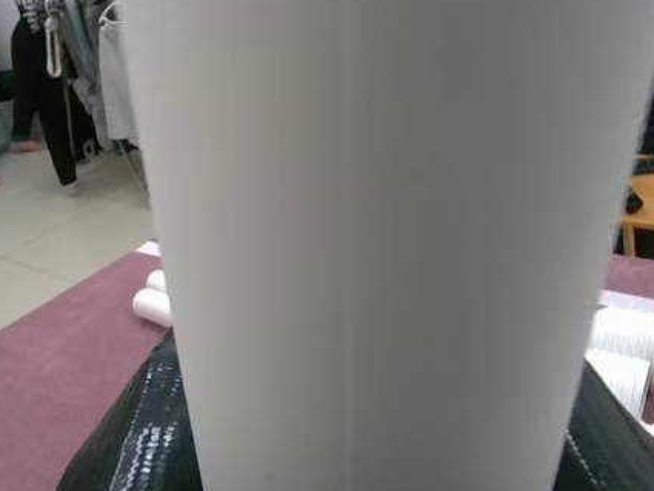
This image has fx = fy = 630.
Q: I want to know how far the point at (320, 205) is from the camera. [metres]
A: 0.052 m
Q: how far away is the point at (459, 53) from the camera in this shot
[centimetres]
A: 4.6 cm
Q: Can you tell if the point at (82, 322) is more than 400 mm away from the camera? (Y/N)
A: Y
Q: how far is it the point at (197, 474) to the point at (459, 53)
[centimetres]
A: 4.5 cm
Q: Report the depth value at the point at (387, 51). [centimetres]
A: 4.7 cm
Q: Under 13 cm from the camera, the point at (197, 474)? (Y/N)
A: Y
